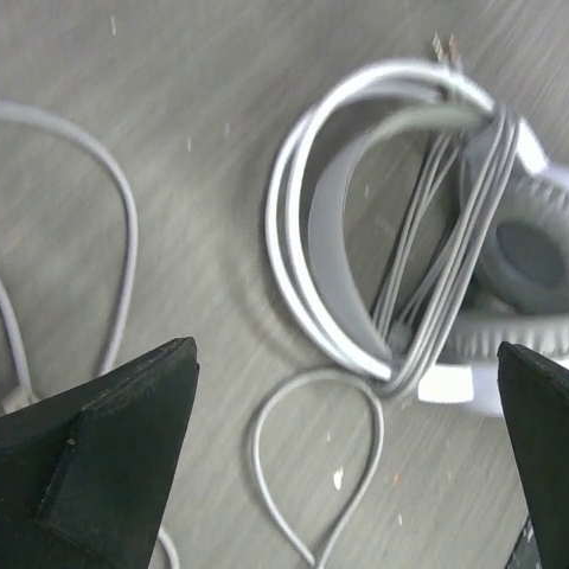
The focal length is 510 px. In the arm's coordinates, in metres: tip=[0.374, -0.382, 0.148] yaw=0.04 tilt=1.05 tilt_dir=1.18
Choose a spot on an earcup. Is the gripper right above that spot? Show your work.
Earcup: pixel (562, 337)
Going straight down, the gripper lands at: (199, 333)
Error right in the picture ≈ 0.156 m
Error up in the picture ≈ -0.003 m
Picture right, in the arm's axes = (cos(yaw), sin(yaw)) = (cos(0.04), sin(0.04)) = (0.999, 0.040)
Picture up, in the arm's axes = (-sin(yaw), cos(yaw)) = (-0.040, 0.999)
Move = error right × picture right + error up × picture up = 0.156 × (0.999, 0.040) + (-0.003) × (-0.040, 0.999) = (0.156, 0.003) m
Goal = tip + move = (0.374, -0.382) + (0.156, 0.003) = (0.530, -0.379) m
Length of the move = √(0.156² + 0.003²) = 0.156 m
Lined up (within 0.02 m)? 0.156 ≥ 0.02, so no
